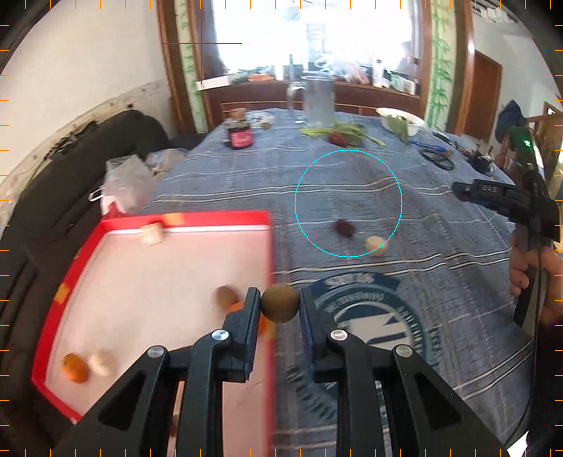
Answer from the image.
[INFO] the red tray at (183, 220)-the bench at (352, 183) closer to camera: red tray
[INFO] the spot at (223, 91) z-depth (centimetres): 97.1
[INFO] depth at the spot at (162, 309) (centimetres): 18.1
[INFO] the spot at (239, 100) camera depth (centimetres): 99.2
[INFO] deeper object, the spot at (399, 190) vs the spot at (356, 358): spot at (399, 190)
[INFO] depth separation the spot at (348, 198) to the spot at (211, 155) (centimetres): 12.0
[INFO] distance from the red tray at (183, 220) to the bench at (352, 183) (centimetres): 25.3
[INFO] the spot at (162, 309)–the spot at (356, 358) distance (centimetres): 18.6
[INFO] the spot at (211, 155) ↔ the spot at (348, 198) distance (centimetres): 29.2
